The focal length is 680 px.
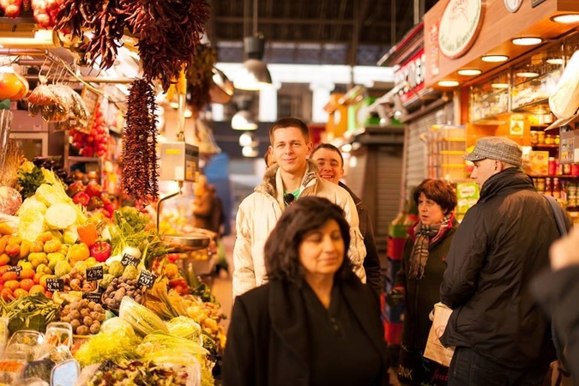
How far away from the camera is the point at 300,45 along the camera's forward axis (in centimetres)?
2289

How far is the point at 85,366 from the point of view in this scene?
3.32 m

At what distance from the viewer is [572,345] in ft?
5.89

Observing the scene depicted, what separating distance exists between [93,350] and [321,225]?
1713 millimetres

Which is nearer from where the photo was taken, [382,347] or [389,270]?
[382,347]

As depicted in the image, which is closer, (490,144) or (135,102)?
(490,144)

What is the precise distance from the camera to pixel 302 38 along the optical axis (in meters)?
22.2

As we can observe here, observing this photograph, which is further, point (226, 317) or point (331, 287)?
point (226, 317)

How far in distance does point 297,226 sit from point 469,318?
189cm

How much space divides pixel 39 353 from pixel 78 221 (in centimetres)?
164

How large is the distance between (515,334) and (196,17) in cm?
250

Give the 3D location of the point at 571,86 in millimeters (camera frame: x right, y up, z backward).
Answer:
(1713, 648, -4156)

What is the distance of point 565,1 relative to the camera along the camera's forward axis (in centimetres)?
398

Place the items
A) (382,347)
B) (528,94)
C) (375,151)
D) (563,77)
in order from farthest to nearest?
(375,151)
(528,94)
(563,77)
(382,347)

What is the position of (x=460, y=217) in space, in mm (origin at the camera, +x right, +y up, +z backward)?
(1521, -218, -6102)

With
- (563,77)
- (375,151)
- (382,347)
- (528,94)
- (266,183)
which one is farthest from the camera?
(375,151)

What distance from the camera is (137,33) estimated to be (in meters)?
3.76

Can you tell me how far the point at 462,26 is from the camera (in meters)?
5.74

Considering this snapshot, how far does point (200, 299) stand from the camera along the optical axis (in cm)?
593

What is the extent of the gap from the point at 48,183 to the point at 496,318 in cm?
354

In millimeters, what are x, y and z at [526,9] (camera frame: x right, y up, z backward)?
(1537, 1195, -4445)

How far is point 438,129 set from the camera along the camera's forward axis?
21.6ft

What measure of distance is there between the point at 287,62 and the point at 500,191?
19.8 meters
